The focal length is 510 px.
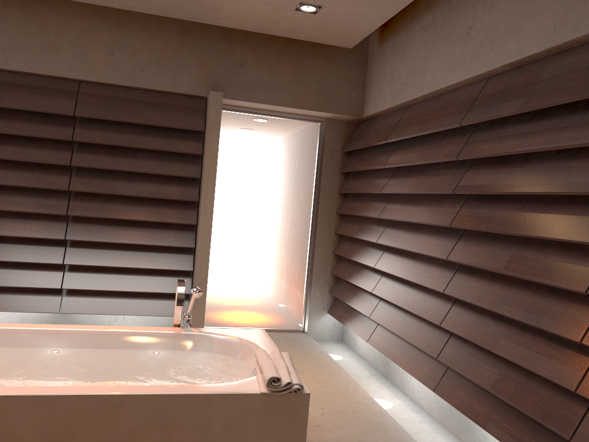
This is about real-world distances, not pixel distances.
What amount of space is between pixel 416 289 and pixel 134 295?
2240 mm

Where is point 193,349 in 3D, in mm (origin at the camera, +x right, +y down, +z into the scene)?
(-504, 640, 2549)

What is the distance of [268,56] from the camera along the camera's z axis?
427 centimetres

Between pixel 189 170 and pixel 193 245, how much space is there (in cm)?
61

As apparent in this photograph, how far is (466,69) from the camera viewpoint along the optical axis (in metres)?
2.96

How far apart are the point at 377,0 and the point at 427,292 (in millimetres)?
1850

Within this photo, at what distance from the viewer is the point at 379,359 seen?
4028mm

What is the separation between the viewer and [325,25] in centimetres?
370

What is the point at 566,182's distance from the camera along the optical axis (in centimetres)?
208

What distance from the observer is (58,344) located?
241 centimetres

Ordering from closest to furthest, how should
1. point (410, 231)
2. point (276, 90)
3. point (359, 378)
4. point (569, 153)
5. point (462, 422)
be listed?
point (569, 153) → point (462, 422) → point (410, 231) → point (359, 378) → point (276, 90)

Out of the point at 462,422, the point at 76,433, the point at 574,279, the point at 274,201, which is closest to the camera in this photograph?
the point at 76,433

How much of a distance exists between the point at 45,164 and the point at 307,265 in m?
2.35

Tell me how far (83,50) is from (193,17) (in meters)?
0.90

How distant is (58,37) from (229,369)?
2984 mm

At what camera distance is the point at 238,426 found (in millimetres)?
1834

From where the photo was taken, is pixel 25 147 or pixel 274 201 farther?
pixel 274 201

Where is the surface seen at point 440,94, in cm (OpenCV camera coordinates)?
(97, -84, 338)

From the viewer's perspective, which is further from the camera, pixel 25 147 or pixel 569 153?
pixel 25 147

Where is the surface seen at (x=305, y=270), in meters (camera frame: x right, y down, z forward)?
(0.10, 0.46, 4.76)

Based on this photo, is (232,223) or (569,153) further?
(232,223)

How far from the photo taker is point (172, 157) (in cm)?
413

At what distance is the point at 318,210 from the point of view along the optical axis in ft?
15.5
